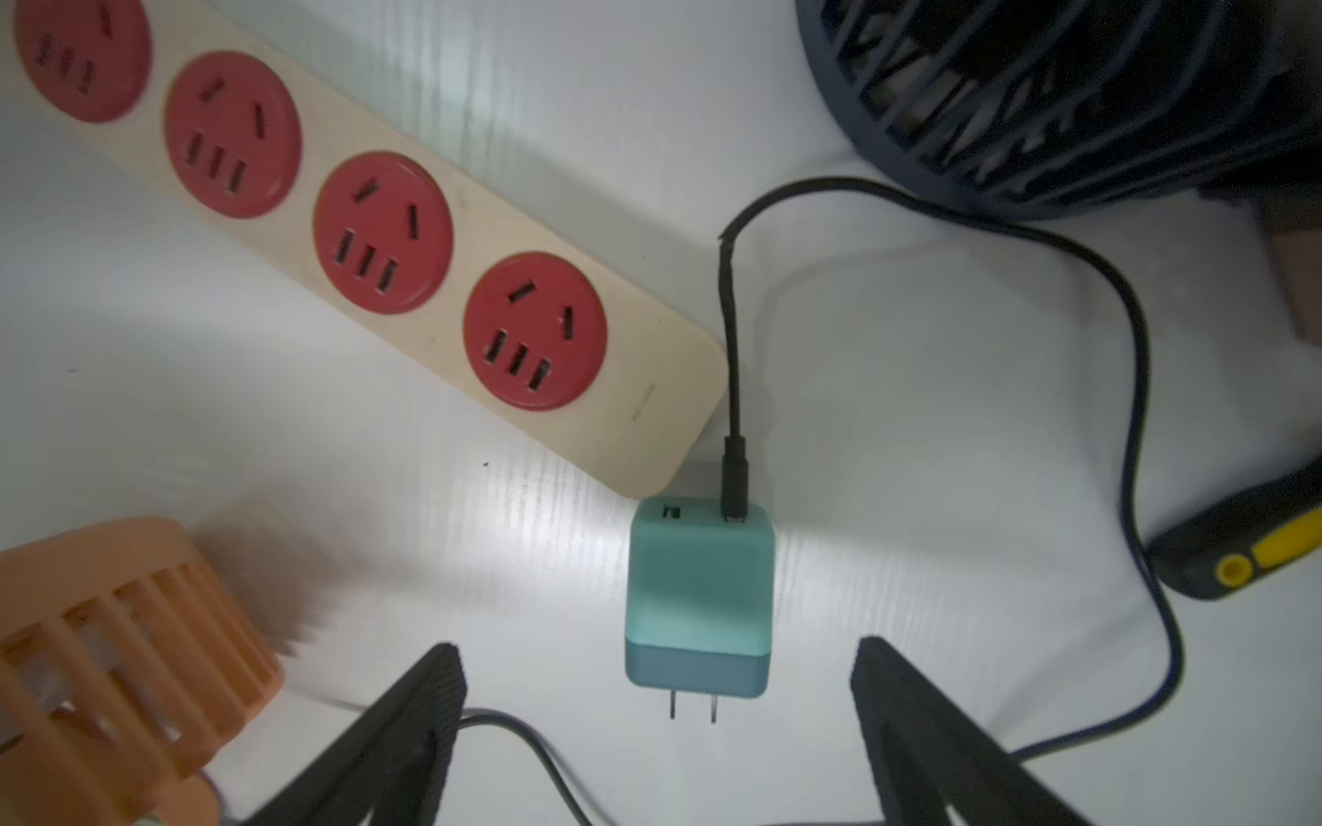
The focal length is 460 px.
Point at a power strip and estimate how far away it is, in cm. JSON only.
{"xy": [571, 354], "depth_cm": 11.8}
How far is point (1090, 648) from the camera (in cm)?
14.7
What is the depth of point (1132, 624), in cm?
14.5
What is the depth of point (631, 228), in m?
0.140
